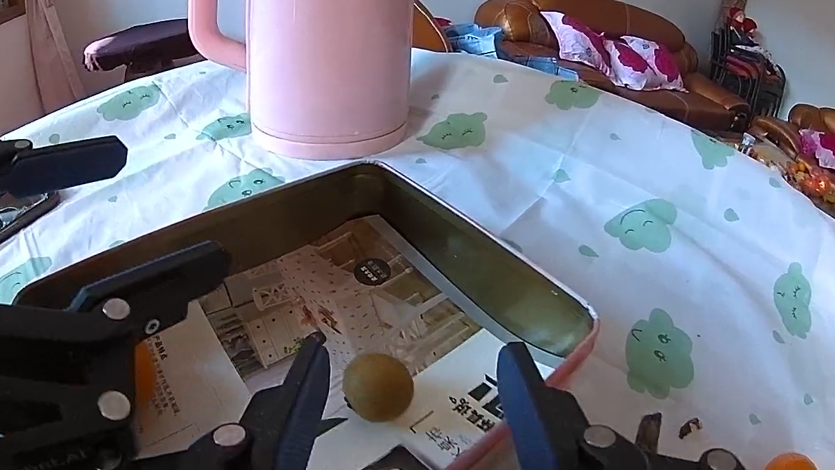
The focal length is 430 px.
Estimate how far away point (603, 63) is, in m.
2.064
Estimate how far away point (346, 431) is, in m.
0.152
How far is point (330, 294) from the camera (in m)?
0.208
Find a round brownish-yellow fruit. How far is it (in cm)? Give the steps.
Location: (376, 379)
Opposite edges: (343, 387), (413, 387)
Apparent size = 413 - 343 = 70 px
Actual size: about 2.6 cm
Distance = focal length * actual size / apparent size = 430 * 2.6 / 70 = 16.0 cm
